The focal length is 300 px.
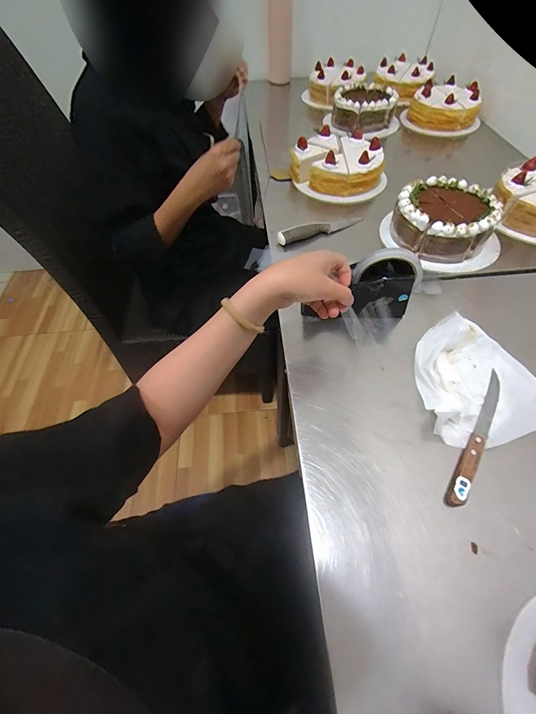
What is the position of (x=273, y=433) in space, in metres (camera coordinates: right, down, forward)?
(0.021, 0.282, 1.122)

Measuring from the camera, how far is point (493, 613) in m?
0.281

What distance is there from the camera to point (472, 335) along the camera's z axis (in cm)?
41.1

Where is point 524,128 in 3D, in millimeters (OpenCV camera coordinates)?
(641, -572, 761)

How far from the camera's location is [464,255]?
51.8 centimetres

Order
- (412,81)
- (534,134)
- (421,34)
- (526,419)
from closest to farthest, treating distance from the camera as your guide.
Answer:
1. (526,419)
2. (534,134)
3. (412,81)
4. (421,34)

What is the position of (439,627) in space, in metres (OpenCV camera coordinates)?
(0.159, 0.252, 0.283)

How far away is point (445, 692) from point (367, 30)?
1439 mm

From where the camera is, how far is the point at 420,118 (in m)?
0.797

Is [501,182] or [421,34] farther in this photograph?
[421,34]

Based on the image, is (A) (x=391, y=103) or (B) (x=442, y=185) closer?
(B) (x=442, y=185)

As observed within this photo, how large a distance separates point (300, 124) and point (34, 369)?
1.470 meters

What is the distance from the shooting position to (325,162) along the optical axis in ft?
2.009

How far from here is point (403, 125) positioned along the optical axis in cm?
84.6

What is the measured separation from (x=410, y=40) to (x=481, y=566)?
136.8 cm

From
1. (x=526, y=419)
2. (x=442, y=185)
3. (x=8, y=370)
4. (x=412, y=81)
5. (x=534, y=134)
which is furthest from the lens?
(x=8, y=370)

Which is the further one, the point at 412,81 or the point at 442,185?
the point at 412,81

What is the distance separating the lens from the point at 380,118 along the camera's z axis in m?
0.777

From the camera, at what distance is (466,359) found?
1.381ft

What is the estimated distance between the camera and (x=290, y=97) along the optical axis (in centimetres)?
104.3

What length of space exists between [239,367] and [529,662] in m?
0.992

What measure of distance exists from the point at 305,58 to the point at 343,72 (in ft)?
0.690

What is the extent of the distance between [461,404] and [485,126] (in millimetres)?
859
